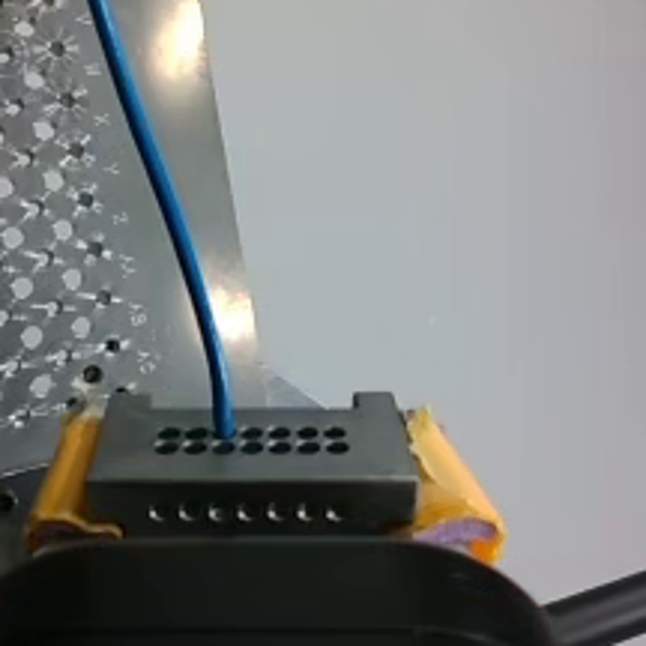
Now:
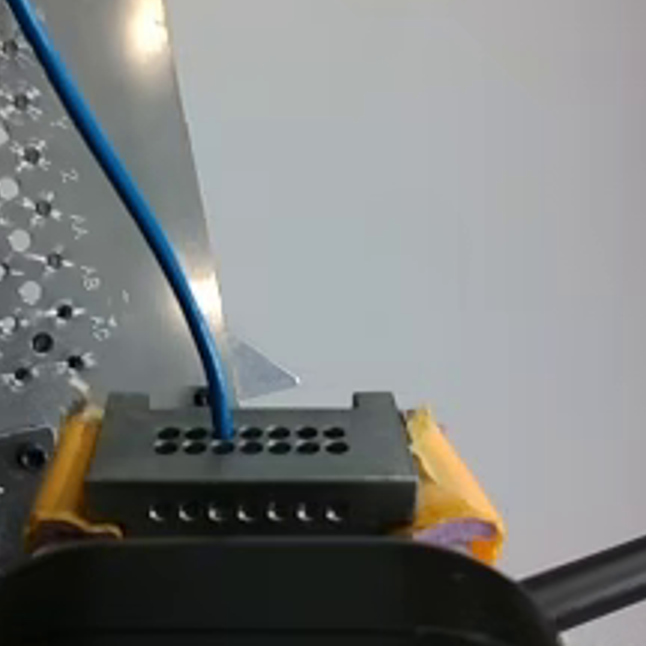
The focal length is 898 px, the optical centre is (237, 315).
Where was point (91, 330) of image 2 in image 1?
[137, 363]
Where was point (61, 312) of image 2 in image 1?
[109, 346]
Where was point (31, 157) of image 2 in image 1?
[84, 201]
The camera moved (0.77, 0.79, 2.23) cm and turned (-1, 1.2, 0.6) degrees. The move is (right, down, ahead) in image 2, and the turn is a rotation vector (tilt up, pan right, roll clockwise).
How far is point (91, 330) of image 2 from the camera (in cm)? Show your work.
In image 1: (137, 363)
Lens distortion: small
With the camera's turn undone = (137, 363) rotated by (1, -1.2, -0.6) degrees = (118, 349)
Disparity in x = 118 - 91 = 27 px
Pixels from centre = 118 - 237 = -119 px
Depth = (focal length * move right - pixels from centre * move ahead) / disparity = (898 * 0.77 - (-119) * 2.23) / 27 = (691.46 - (-265.37)) / 27 = 956.83 / 27 = 35.4 cm
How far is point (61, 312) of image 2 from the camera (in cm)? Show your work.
In image 1: (109, 346)
Lens distortion: small
With the camera's turn undone = (109, 346) rotated by (1, -1.2, -0.6) degrees = (90, 332)
Disparity in x = 90 - 61 = 29 px
Pixels from centre = 90 - 237 = -147 px
Depth = (focal length * move right - pixels from centre * move ahead) / disparity = (898 * 0.77 - (-147) * 2.23) / 29 = (691.46 - (-327.81)) / 29 = 1019.27 / 29 = 35.1 cm
